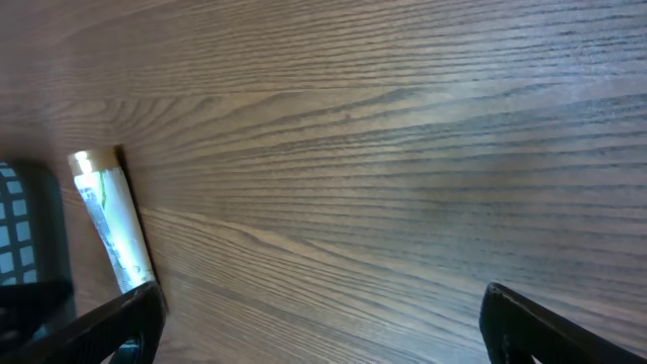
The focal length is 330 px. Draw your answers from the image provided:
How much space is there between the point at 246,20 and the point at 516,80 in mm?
208

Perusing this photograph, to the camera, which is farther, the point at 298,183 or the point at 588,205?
the point at 298,183

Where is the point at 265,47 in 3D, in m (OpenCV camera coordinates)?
(-0.045, -0.109, 0.267)

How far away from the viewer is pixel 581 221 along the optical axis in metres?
0.18

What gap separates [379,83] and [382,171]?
6.1cm

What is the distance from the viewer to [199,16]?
0.30m

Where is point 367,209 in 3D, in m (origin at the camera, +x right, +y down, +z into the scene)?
(0.035, 0.022, 0.242)

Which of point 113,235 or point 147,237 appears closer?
point 113,235

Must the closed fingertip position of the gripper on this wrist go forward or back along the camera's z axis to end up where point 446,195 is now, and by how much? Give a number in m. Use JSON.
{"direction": "forward", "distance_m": 0.118}

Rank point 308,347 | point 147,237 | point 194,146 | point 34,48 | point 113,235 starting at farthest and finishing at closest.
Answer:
point 34,48, point 147,237, point 113,235, point 194,146, point 308,347

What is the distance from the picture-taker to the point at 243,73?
0.28 meters

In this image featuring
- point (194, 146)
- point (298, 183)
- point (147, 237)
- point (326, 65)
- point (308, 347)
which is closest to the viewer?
point (326, 65)

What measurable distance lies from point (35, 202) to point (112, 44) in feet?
0.87

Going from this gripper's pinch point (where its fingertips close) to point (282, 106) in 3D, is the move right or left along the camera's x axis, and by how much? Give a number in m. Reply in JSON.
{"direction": "left", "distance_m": 0.031}

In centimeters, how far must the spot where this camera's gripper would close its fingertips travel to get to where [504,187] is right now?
15.3

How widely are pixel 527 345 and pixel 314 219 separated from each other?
200 millimetres

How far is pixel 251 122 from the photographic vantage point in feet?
0.94

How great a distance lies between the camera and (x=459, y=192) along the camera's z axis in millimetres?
209

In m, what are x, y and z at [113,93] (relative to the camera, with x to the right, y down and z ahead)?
(-0.244, -0.102, 0.383)

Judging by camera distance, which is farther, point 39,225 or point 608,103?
point 39,225

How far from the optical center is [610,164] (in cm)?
16.9

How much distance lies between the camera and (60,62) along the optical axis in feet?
1.43

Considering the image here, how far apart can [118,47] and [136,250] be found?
9.12 inches

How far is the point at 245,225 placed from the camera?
30.8 cm

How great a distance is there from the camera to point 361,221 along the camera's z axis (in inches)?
9.71

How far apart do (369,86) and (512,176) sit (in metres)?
0.11

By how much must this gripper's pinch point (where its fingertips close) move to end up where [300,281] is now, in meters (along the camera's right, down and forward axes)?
(-0.017, 0.053, 0.189)
